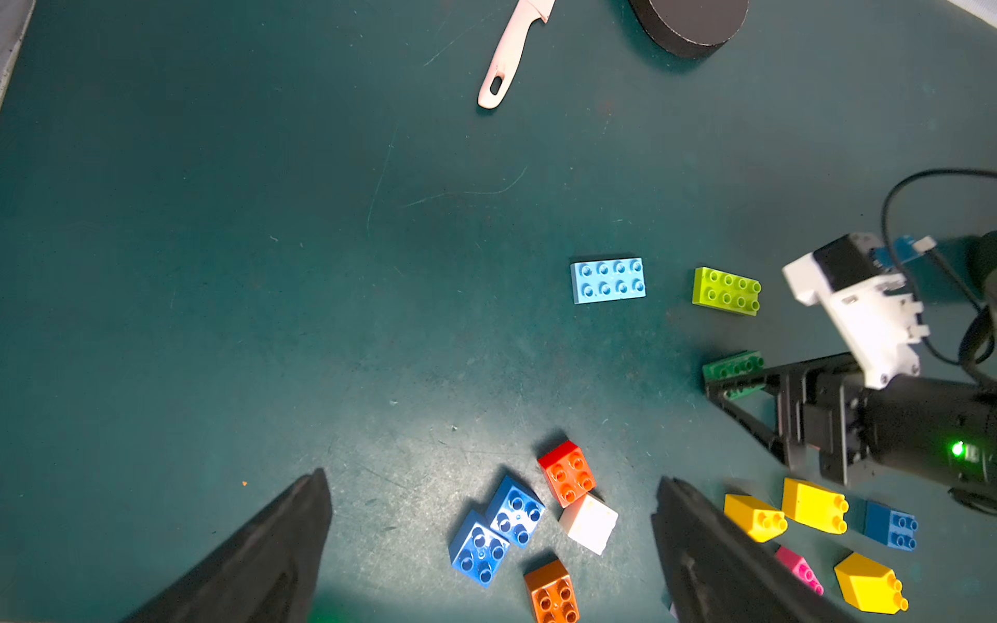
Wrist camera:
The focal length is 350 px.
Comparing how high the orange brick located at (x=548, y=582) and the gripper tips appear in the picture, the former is lower.
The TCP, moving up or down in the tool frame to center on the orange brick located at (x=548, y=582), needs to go 20 cm down.
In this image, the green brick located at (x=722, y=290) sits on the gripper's right.
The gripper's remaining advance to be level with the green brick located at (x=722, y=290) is 22 cm.
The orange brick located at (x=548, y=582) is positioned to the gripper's right.
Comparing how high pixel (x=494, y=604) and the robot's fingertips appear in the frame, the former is lower.
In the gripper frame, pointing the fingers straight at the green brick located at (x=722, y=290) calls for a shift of 20 cm right and 4 cm down.
